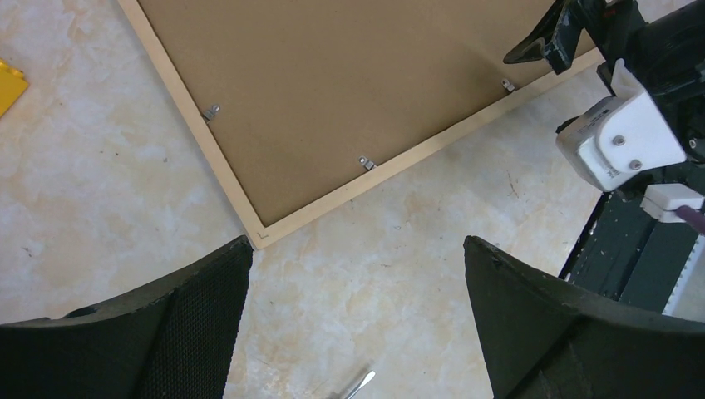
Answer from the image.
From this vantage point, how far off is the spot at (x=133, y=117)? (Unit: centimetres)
32.8

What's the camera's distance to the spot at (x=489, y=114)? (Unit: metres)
0.368

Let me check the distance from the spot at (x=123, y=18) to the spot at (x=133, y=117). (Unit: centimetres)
9.4

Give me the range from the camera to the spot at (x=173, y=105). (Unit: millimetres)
334

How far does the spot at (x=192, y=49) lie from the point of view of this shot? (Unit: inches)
13.3

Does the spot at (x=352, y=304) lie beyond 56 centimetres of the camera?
No.

